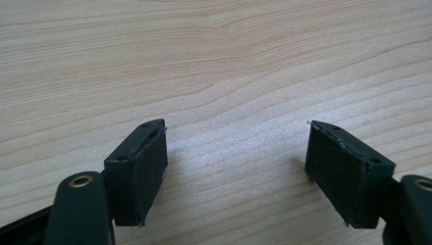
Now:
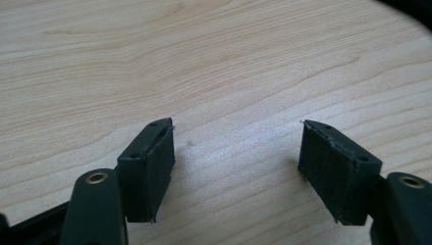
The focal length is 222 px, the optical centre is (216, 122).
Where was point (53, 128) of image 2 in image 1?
[161, 77]
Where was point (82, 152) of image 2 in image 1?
[190, 98]
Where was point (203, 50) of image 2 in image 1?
[285, 22]
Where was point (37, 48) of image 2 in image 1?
[134, 12]
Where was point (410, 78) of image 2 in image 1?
out of view
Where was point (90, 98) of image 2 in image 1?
[189, 55]
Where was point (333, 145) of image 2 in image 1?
on the gripper
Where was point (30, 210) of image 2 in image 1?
hidden
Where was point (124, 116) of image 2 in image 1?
[223, 72]
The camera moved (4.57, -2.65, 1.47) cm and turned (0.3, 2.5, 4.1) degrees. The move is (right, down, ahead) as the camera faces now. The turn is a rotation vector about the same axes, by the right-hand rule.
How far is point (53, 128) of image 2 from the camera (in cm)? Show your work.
Match in image 1: (161, 77)
Lens distortion: small
Corrected for the turn = (161, 77) rotated by (-0.3, -2.5, -4.1) degrees = (148, 82)
Parallax in x = 148 - 53 = 95 px
Pixels from centre = 148 - 216 = -68 px
Depth = (focal length * move right - pixels from centre * move ahead) / parallax = (222 * 4.57 - (-68) * 1.47) / 95 = (1014.54 - (-99.96)) / 95 = 1114.5 / 95 = 11.7 cm
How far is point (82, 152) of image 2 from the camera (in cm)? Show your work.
Match in image 1: (190, 98)
Lens distortion: small
Corrected for the turn = (190, 98) rotated by (-0.3, -2.5, -4.1) degrees = (179, 101)
Parallax in x = 179 - 82 = 97 px
Pixels from centre = 179 - 216 = -37 px
Depth = (focal length * move right - pixels from centre * move ahead) / parallax = (222 * 4.57 - (-37) * 1.47) / 97 = (1014.54 - (-54.39)) / 97 = 1068.93 / 97 = 11.0 cm
